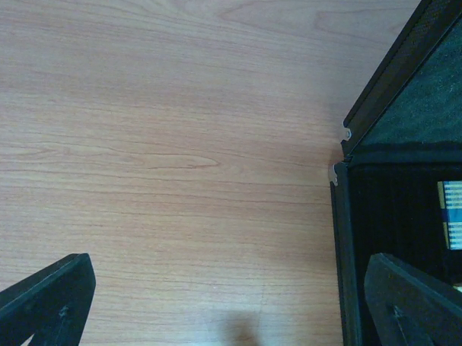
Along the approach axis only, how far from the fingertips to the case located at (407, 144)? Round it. 18 cm
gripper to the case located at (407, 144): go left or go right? right
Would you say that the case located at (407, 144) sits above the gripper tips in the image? yes
